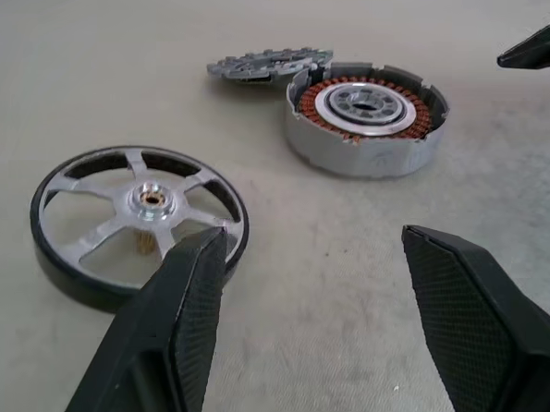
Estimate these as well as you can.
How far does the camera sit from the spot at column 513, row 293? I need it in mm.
The spot at column 513, row 293 sits 65 millimetres from the camera.
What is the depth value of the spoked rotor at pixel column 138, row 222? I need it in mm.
The spoked rotor at pixel column 138, row 222 sits 137 millimetres from the camera.
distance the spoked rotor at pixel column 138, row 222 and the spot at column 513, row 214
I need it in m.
The spoked rotor at pixel column 138, row 222 and the spot at column 513, row 214 sit about 0.184 metres from each other.
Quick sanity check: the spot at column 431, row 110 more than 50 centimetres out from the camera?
No
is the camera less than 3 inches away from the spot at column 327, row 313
No
